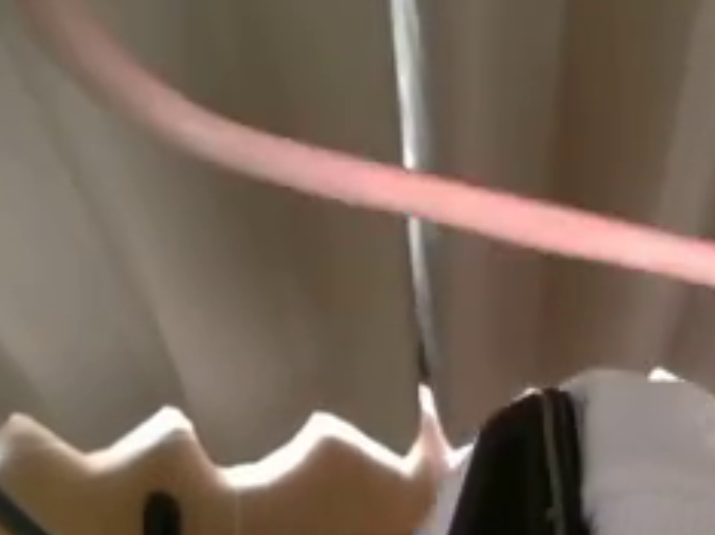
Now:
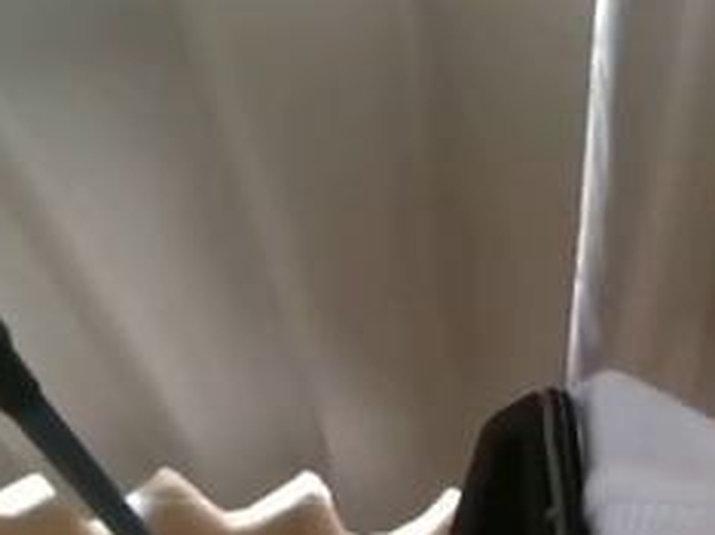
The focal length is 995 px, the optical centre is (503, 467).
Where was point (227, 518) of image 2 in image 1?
[87, 460]
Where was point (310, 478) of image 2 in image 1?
[171, 413]
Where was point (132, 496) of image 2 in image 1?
out of view
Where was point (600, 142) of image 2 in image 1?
[410, 21]
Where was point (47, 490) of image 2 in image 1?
out of view
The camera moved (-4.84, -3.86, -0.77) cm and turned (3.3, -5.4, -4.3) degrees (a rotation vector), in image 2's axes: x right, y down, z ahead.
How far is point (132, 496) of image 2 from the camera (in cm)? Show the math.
Same point in image 1: out of view, so can't triangulate
Depth ≈ 139.2 cm
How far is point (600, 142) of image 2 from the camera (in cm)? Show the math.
Same point in image 1: (410, 21)
Lens distortion: small
Corrected for the turn = (410, 21) rotated by (-3.3, 5.4, 4.3) degrees = (536, 87)
Parallax in x = 536 − 600 = -64 px
Pixels from centre = 536 − 503 = 33 px
Depth = (focal length × move right − pixels from centre × move ahead) ÷ parallax = (995 × (-4.84) − 33 × (-0.77)) ÷ (-64) = (-4815.8 − (-25.41)) ÷ (-64) = -4790.39 ÷ (-64) = 74.8 cm
